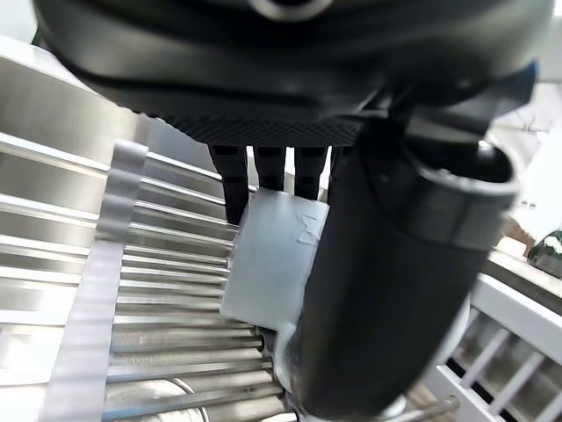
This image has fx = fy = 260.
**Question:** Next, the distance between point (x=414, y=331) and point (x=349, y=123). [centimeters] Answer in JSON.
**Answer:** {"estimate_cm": 5.4}

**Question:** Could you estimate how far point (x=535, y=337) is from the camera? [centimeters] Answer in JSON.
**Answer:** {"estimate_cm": 15.2}

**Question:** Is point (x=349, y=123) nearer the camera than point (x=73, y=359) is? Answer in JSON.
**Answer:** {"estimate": true}

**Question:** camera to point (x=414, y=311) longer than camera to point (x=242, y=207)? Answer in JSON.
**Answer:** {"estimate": false}

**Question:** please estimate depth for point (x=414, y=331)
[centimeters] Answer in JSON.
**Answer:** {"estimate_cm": 6.6}

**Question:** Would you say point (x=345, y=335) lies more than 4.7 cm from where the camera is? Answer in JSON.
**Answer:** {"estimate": true}

